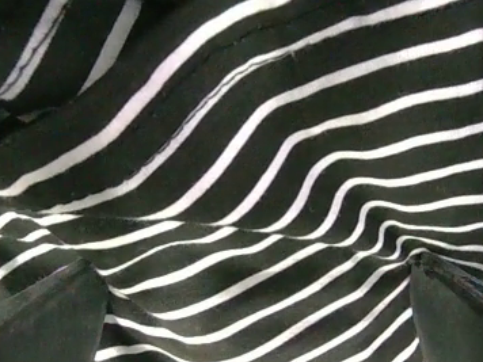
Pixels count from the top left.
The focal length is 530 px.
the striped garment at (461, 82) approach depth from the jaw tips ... 1.0 cm.
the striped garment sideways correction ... 4.4 cm right.
